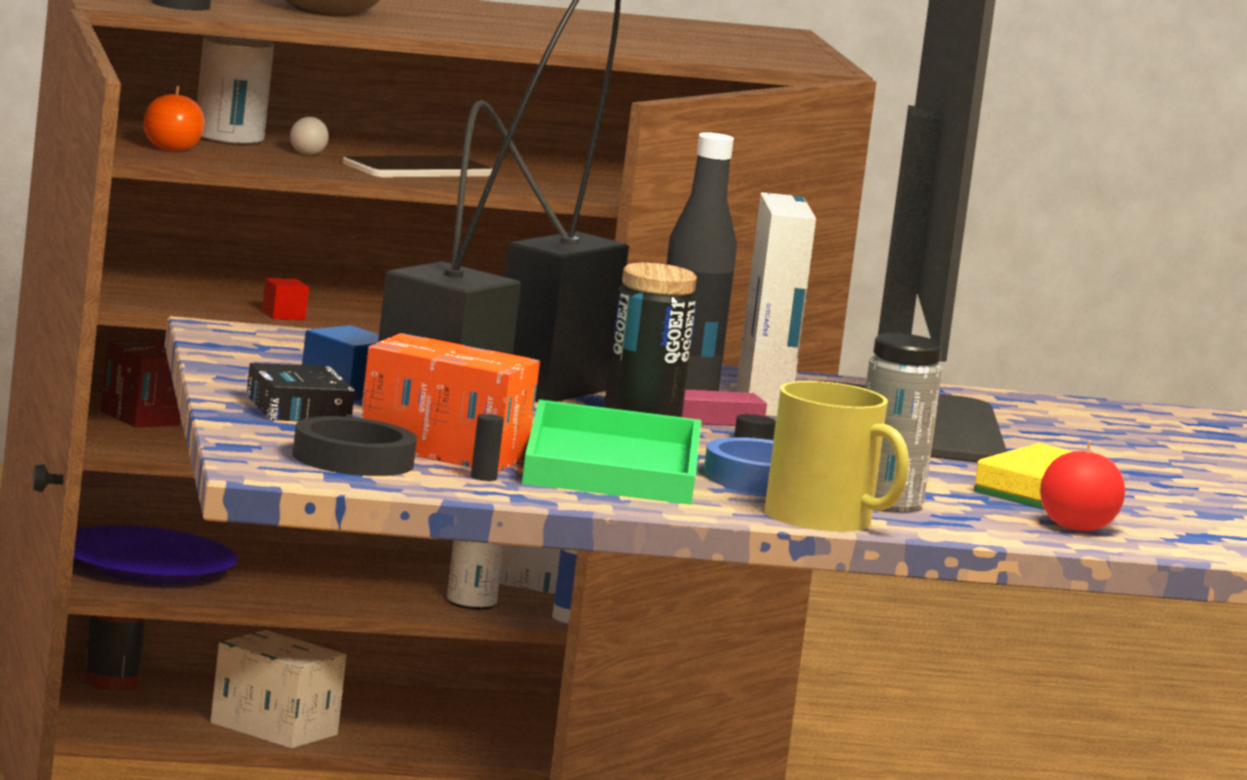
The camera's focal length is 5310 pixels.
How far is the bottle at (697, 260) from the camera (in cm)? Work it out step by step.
True size ≈ 5.8 cm
Endpoints: (668, 257), (733, 265)
Size in pixels = √((733 - 668)² + (265 - 257)²) = 65 px
Distance from the camera = focal length · true size / size in pixels = 5310 · 5.8 / 65 = 473.8 cm
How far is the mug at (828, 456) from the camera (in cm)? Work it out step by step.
True size ≈ 11.2 cm
Endpoints: (773, 449), (908, 467)
Size in pixels = √((908 - 773)² + (467 - 449)²) = 136 px
Distance from the camera = focal length · true size / size in pixels = 5310 · 11.2 / 136 = 437.3 cm
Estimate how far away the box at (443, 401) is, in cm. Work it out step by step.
True size ≈ 14.0 cm
Endpoints: (365, 386), (532, 419)
Size in pixels = √((532 - 365)² + (419 - 386)²) = 170 px
Distance from the camera = focal length · true size / size in pixels = 5310 · 14.0 / 170 = 437.3 cm
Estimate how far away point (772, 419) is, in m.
4.54
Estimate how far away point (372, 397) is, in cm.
434.9
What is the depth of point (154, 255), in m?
5.71
